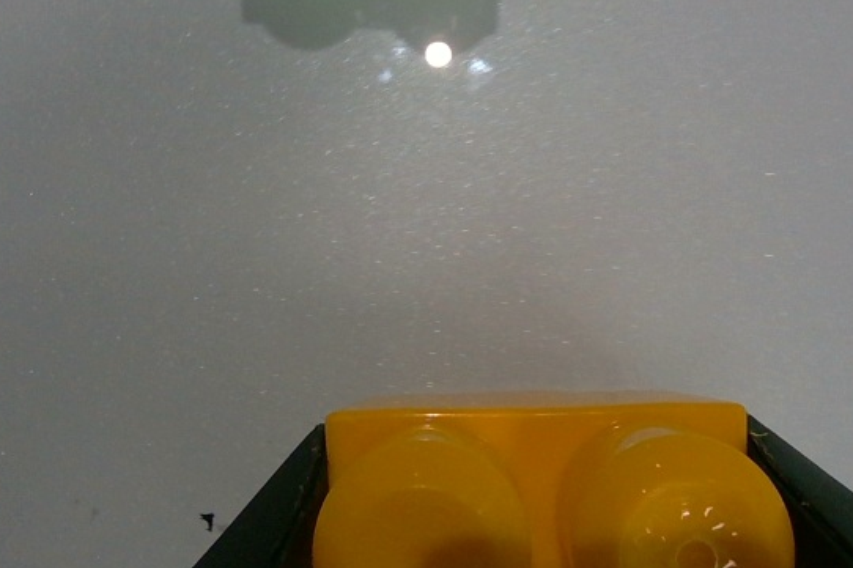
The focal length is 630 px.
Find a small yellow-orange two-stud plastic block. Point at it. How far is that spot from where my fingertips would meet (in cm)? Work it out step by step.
Where the fingertips would meet: at (509, 415), depth ≈ 10.2 cm
Small yellow-orange two-stud plastic block: at (480, 512), depth ≈ 7.2 cm
Forward = object depth - fingertip depth = 7.2 - 10.2 = -3.0 cm
Right of the fingertips ≈ -0.6 cm
Down from the fingertips ≈ 0.5 cm
Straight-line distance = sqrt(forward^2 + right^2 + down^2) = sqrt((-3.0)^2 + (-0.6)^2 + 0.5^2) = 3.1 cm
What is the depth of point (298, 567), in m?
0.082
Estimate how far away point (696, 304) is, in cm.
15.3
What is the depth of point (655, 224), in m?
0.155
